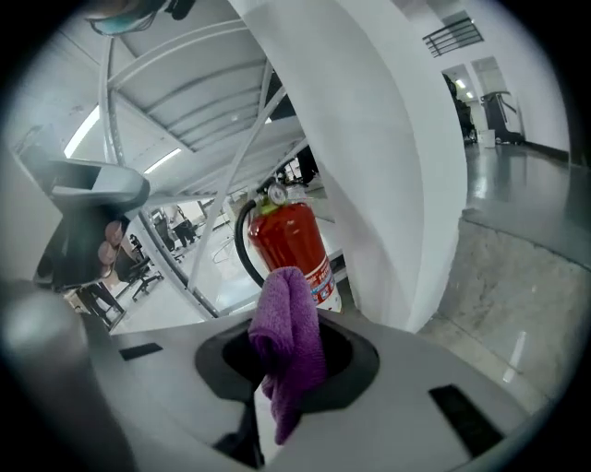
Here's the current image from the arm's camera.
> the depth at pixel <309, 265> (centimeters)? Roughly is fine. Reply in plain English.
23 centimeters.
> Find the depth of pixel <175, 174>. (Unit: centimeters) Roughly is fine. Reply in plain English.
Estimated at 26 centimeters.
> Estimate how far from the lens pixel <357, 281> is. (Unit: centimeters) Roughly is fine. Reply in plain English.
The camera is 36 centimeters from pixel <357, 281>.
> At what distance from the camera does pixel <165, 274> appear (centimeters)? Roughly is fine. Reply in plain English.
Looks like 27 centimeters.
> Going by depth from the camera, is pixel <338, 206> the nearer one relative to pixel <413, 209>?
no
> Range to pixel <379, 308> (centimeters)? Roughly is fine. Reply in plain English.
30 centimeters or so.
